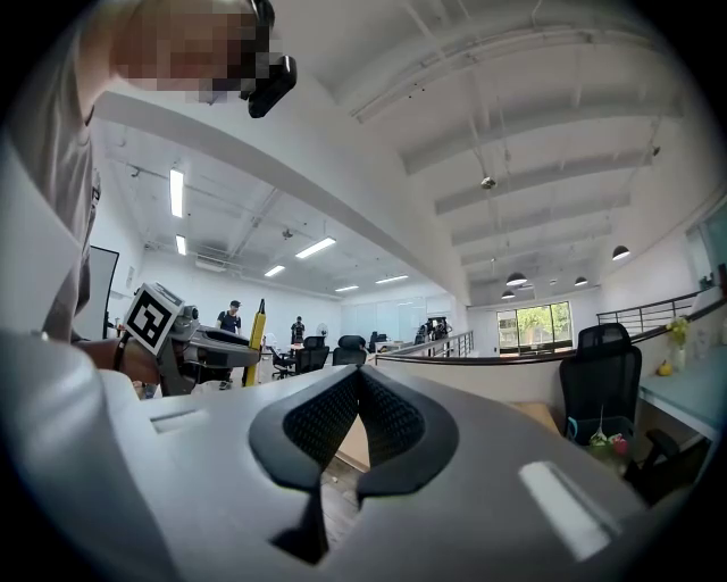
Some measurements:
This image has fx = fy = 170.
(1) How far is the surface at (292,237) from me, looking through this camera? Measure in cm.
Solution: 453.6 cm.
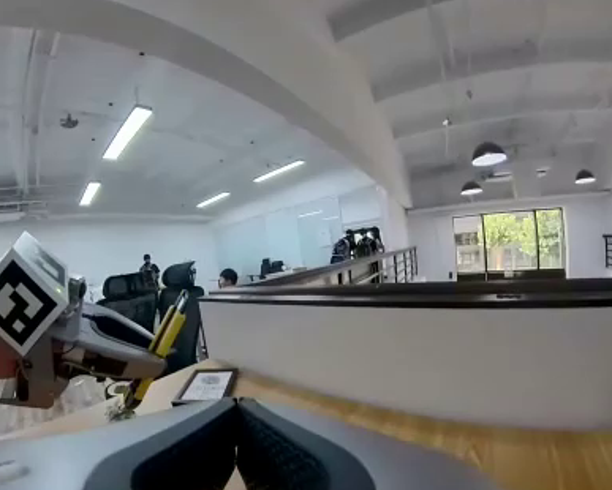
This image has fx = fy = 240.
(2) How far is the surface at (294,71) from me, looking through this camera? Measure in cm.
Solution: 161.7 cm.
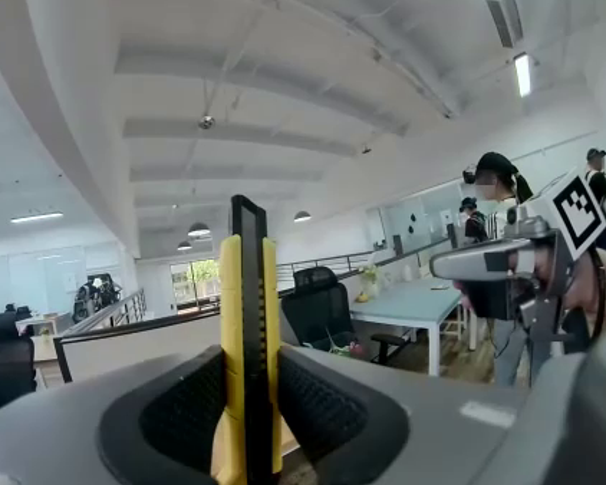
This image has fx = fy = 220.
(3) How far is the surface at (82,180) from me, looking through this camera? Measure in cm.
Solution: 115.9 cm.
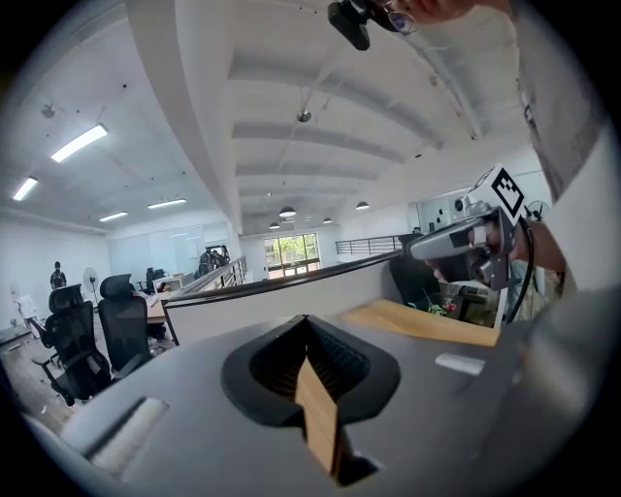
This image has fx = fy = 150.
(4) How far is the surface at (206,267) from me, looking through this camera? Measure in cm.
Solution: 426.4 cm.
